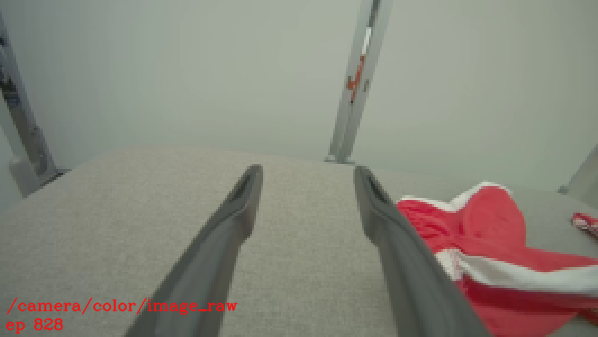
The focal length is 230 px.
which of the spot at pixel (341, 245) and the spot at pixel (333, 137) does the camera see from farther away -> spot at pixel (333, 137)
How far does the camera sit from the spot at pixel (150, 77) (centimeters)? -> 66.5
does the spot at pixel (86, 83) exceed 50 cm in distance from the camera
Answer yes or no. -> Yes
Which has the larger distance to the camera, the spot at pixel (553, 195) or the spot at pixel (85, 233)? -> spot at pixel (553, 195)
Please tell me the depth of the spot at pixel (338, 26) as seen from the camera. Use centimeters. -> 61.1
